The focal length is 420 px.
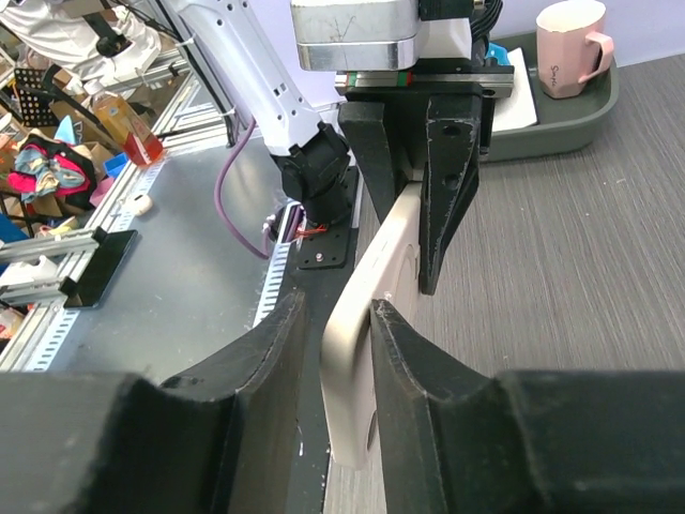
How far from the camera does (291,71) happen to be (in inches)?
30.84

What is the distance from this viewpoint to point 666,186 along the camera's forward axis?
481 mm

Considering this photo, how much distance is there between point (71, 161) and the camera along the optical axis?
2.428m

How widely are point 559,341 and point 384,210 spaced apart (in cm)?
28.3

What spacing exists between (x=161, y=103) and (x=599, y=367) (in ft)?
4.908

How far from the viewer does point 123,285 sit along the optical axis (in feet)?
2.231

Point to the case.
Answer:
(364, 322)

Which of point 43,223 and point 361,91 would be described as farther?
point 43,223

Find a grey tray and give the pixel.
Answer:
(557,119)

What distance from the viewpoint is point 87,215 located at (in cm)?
245.4

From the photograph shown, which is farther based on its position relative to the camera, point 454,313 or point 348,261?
point 348,261

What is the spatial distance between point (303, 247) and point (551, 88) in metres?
0.436

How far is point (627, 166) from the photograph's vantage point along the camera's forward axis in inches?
20.32

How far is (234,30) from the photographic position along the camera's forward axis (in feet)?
1.378

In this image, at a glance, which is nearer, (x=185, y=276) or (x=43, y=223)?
(x=185, y=276)

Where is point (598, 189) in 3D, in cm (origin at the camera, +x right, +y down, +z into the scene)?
(31.2, -8.3, 50.8)

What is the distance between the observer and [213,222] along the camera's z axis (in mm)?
711

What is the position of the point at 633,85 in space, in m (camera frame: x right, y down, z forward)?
(0.419, -0.249, 0.602)

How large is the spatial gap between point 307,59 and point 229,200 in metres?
0.623
